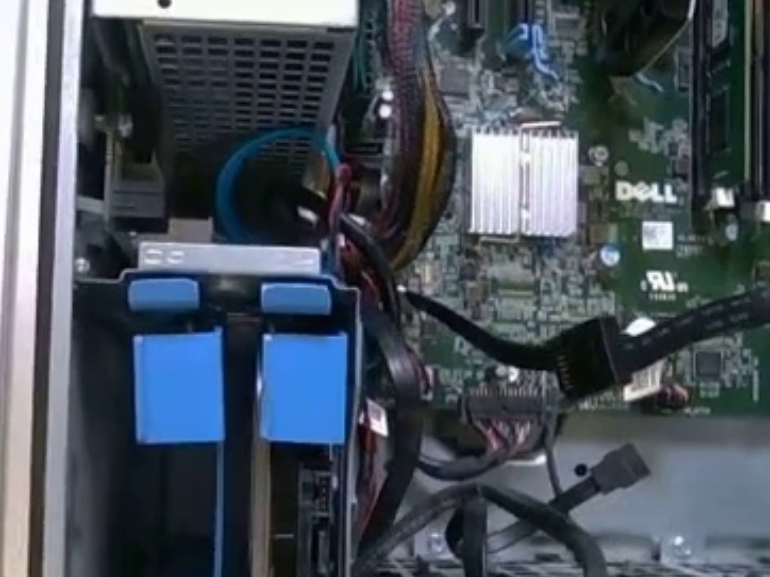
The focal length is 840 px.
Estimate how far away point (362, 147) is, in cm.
33.4
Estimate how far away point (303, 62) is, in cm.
21.2
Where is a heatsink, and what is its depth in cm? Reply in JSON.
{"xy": [526, 182], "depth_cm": 33.6}
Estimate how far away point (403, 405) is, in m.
0.234
